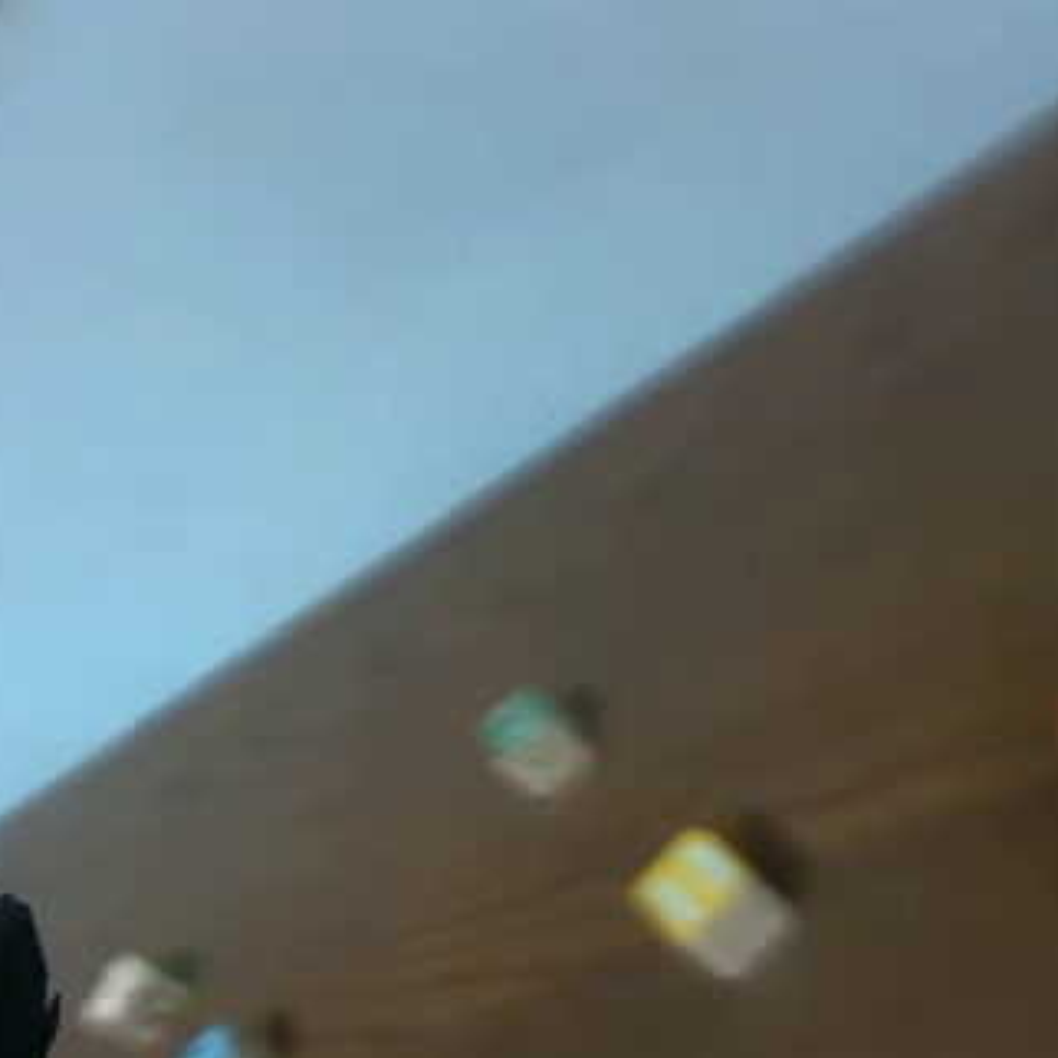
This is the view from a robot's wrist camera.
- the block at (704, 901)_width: 4.5 cm
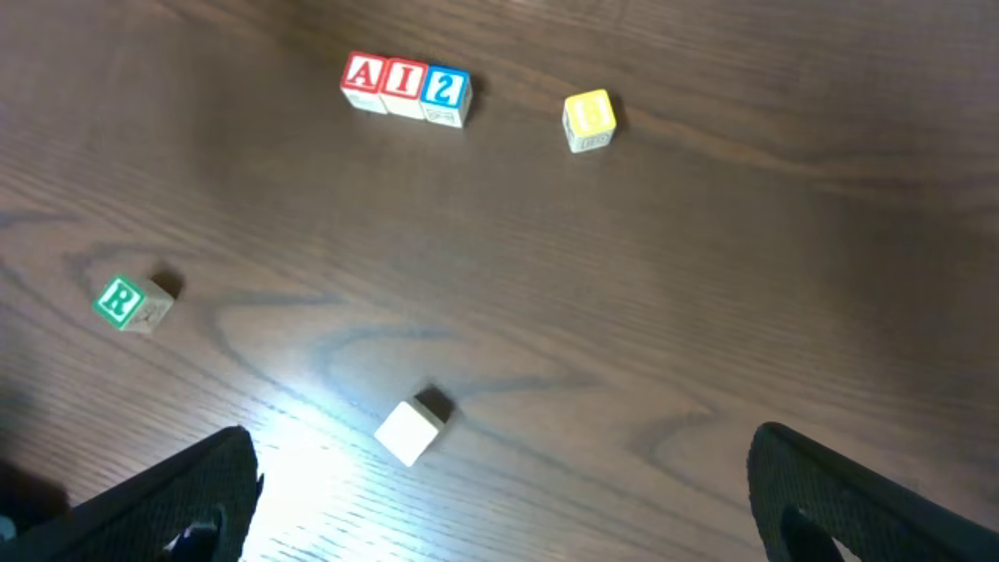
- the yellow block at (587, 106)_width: 2.9 cm
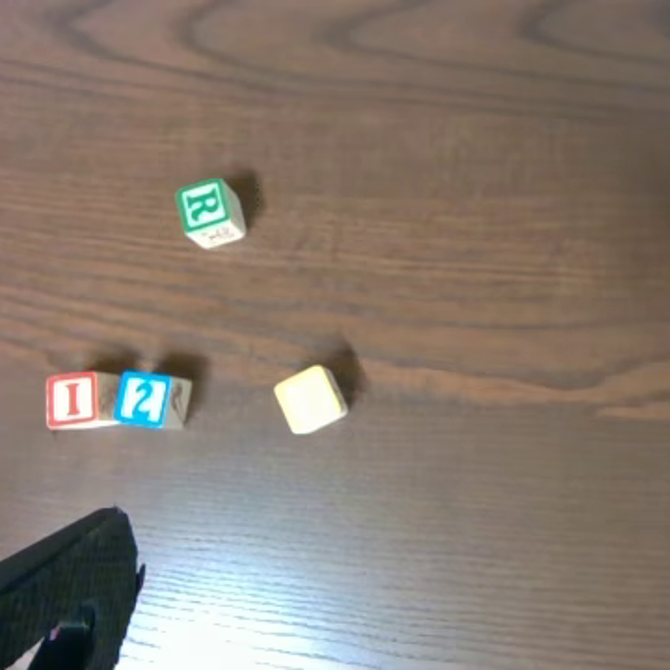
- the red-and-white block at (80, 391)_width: 3.7 cm
